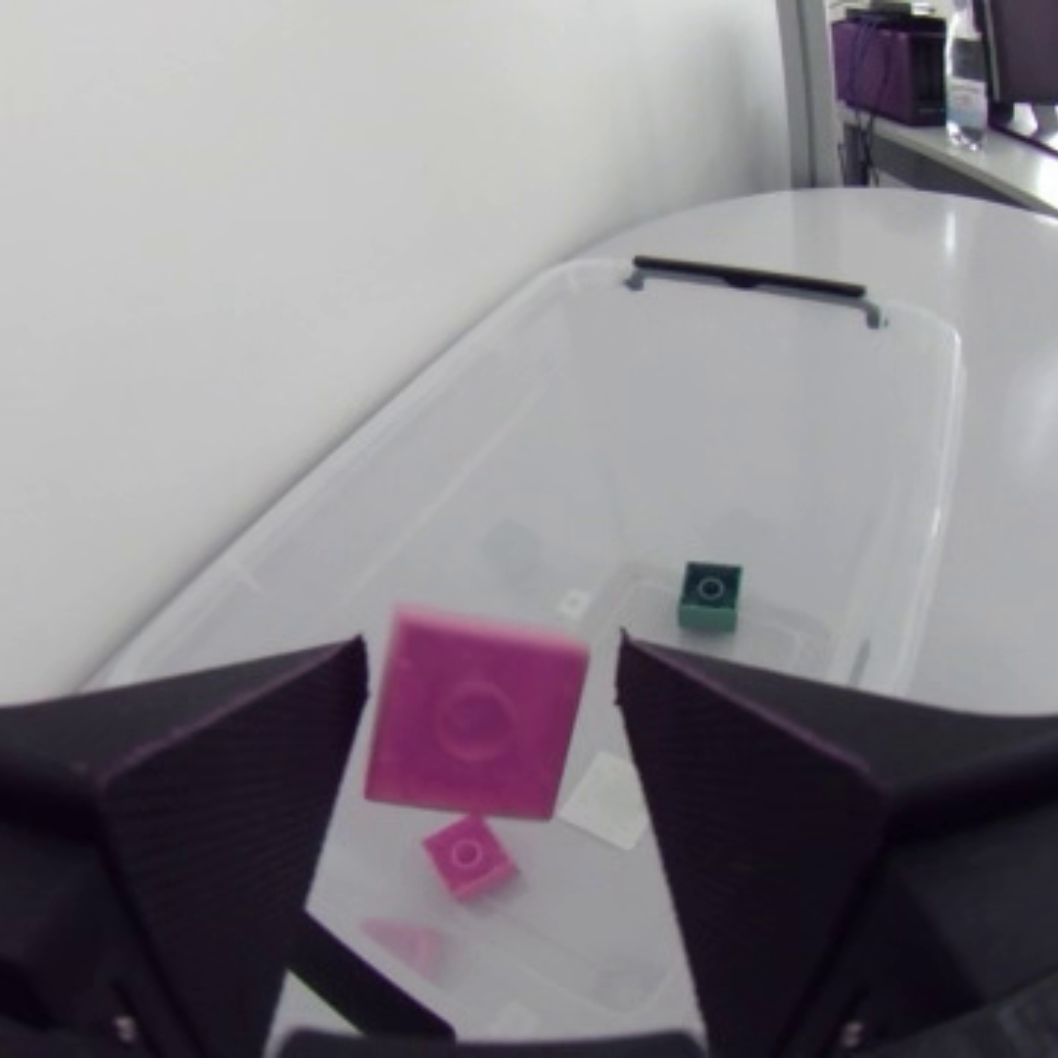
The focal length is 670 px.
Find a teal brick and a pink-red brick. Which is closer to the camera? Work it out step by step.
Teal brick: pixel (712, 598), depth ≈ 33.0 cm
Pink-red brick: pixel (468, 730), depth ≈ 9.8 cm
Comparison: 9.8 < 33.0
Answer: pink-red brick
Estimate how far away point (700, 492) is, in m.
0.33
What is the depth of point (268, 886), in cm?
6.4
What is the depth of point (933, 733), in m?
0.05
